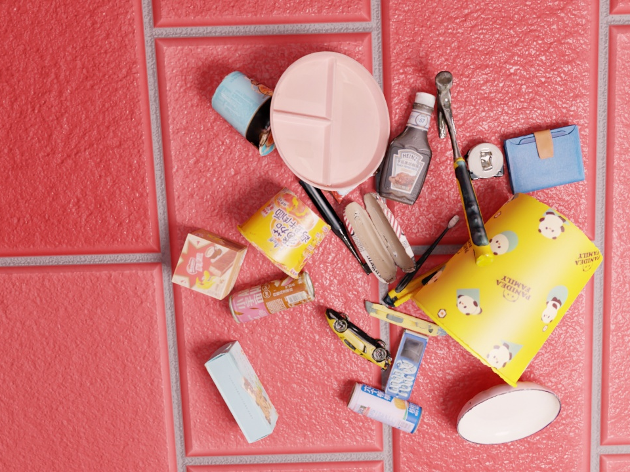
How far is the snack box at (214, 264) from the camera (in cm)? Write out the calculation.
Edges: (180, 253), (238, 275)
Physical size ~ 11.0 cm
Apparent size = sqrt((238 - 180)**2 + (275 - 253)**2) = 62 px
Focal length ~ 600 px
Distance = focal length * physical size / apparent size = 600 * 11.0 / 62 = 106.5 cm
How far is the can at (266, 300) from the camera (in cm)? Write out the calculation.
Edges: (230, 310), (312, 285)
Physical size ~ 15.6 cm
Apparent size = sqrt((312 - 230)**2 + (310 - 285)**2) = 86 px
Distance = focal length * physical size / apparent size = 600 * 15.6 / 86 = 108.8 cm
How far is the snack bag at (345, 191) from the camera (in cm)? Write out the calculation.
Edges: (330, 193), (378, 171)
Physical size ~ 9.5 cm
Apparent size = sqrt((378 - 330)**2 + (193 - 171)**2) = 53 px
Distance = focal length * physical size / apparent size = 600 * 9.5 / 53 = 107.5 cm
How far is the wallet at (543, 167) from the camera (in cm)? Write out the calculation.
Edges: (507, 167), (581, 152)
Physical size ~ 13.4 cm
Apparent size = sqrt((581 - 507)**2 + (167 - 152)**2) = 76 px
Distance = focal length * physical size / apparent size = 600 * 13.4 / 76 = 105.8 cm
